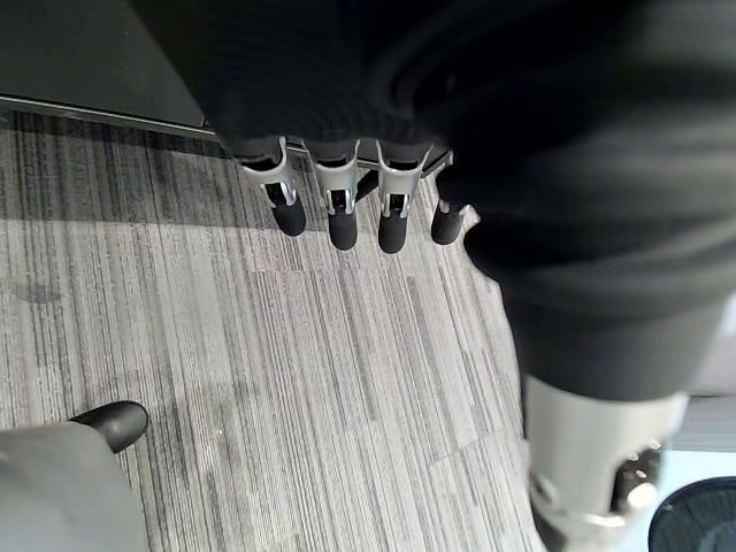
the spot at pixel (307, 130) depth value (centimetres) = 7.4
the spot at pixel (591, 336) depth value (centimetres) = 6.3
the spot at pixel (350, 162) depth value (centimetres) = 13.1
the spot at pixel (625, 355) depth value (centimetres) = 6.2
